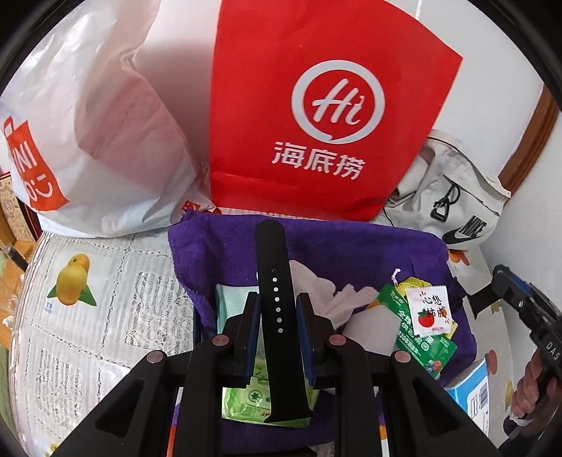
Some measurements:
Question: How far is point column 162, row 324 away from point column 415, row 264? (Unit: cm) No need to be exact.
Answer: 32 cm

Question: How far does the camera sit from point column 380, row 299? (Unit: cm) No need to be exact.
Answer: 21 cm

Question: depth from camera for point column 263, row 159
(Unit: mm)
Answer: 207 mm

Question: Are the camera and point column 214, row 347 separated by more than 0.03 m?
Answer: yes

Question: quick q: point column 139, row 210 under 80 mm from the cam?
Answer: no

